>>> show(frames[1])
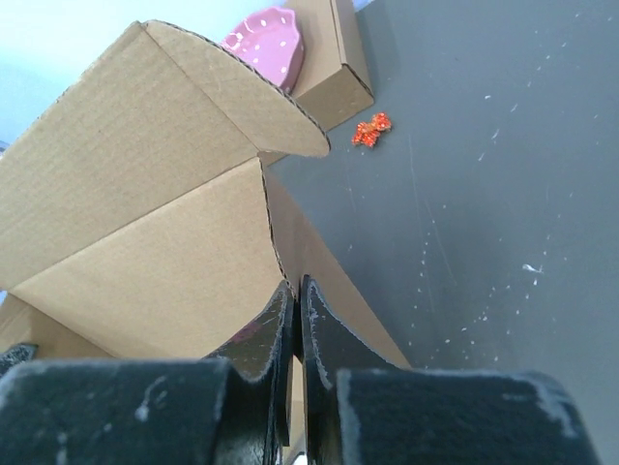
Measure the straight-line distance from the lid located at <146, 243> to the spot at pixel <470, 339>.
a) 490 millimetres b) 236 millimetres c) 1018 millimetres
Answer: b) 236 millimetres
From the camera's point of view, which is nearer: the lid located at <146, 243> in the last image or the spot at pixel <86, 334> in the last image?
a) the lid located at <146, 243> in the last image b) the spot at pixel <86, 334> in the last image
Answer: a) the lid located at <146, 243> in the last image
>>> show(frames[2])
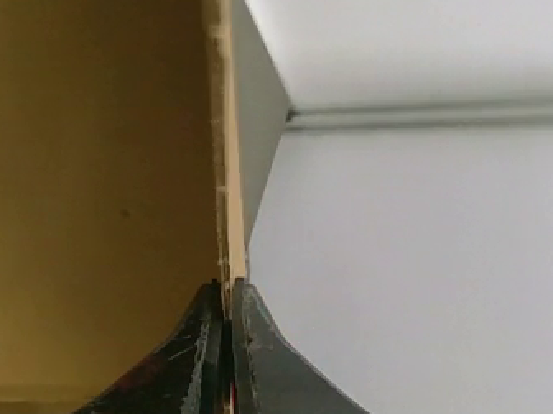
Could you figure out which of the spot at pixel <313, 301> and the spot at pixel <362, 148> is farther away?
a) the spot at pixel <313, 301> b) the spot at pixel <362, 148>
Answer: b) the spot at pixel <362, 148>
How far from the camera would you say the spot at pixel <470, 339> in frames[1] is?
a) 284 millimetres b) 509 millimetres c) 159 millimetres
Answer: a) 284 millimetres
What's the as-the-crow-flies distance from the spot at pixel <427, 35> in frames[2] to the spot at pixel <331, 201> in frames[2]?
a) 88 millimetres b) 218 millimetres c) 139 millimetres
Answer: b) 218 millimetres
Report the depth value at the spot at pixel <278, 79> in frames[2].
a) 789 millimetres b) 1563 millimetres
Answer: a) 789 millimetres
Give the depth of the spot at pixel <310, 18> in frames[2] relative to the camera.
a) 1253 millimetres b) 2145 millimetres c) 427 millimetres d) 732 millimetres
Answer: d) 732 millimetres
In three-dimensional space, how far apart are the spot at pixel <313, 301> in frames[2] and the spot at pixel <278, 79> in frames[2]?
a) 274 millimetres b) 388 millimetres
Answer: a) 274 millimetres
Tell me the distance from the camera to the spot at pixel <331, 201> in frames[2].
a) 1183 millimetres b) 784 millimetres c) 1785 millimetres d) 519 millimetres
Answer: b) 784 millimetres
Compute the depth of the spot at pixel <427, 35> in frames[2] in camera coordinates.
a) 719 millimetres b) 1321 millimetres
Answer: a) 719 millimetres
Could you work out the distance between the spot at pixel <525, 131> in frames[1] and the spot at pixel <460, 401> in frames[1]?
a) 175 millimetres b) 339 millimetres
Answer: b) 339 millimetres
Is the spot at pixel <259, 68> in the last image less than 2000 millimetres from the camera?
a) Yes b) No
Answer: a) Yes
